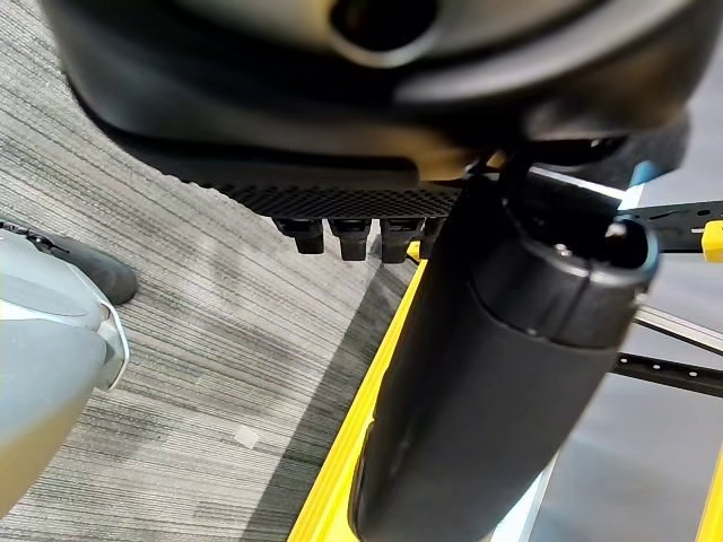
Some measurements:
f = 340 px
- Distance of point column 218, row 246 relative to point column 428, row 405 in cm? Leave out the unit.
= 55.9
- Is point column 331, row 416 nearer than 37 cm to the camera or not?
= no
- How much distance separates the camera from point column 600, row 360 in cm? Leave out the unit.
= 6.5
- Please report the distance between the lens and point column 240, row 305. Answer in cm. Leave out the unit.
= 58.1
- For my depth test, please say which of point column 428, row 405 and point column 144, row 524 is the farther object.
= point column 144, row 524
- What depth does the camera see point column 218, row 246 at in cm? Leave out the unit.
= 55.5
